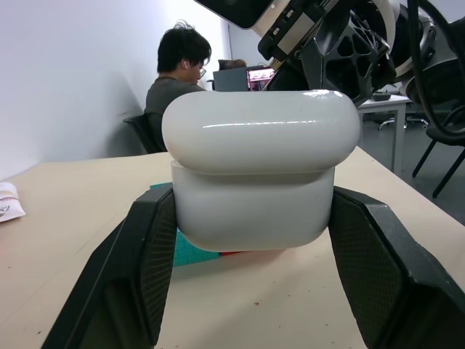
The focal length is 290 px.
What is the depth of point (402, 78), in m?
0.233
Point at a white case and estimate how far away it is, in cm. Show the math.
Pixel: (254, 189)
Opposite edges: (171, 172), (334, 170)
Size in the image = √((334 − 171)² + (172 − 170)²) = 163 px
Physical size ≈ 5.0 cm
Distance from the camera = focal length × physical size / size in the image = 290 × 5.0 / 163 = 8.9 cm
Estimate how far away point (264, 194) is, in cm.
8.4
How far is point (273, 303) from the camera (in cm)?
24.3
